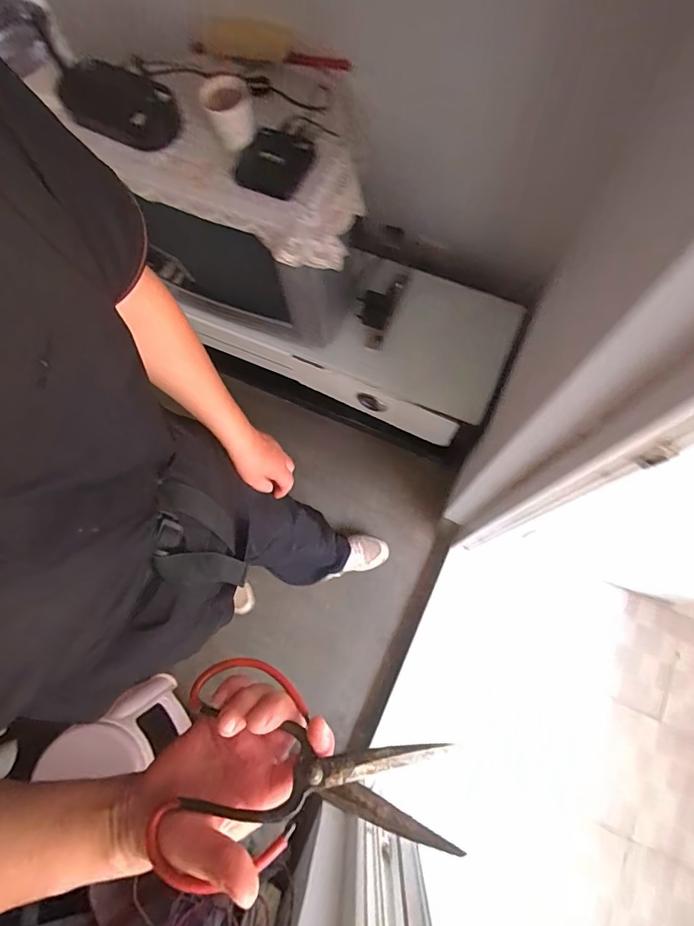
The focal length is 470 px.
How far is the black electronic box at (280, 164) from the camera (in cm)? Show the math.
Opposite edges: (241, 152), (308, 175)
Physical size across the view ≈ 11.4 cm
Apparent size = √((308 − 241)² + (175 − 152)²) = 71 px
Distance = focal length × physical size / apparent size = 470 × 11.4 / 71 = 75.5 cm
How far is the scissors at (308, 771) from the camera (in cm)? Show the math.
Opposite edges: (147, 853), (465, 853)
Physical size across the view ≈ 21.7 cm
Apparent size = 465 − 147 = 318 px
Distance = focal length × physical size / apparent size = 470 × 21.7 / 318 = 32.1 cm
